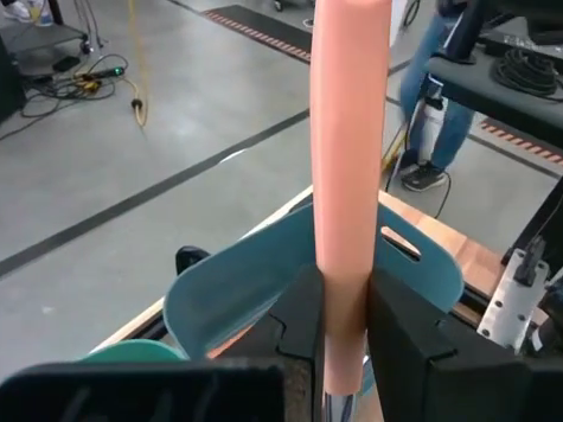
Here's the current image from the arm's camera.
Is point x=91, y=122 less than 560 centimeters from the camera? Yes.
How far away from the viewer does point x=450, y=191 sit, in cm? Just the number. 197
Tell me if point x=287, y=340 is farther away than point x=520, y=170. No.
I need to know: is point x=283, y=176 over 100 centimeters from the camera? Yes.
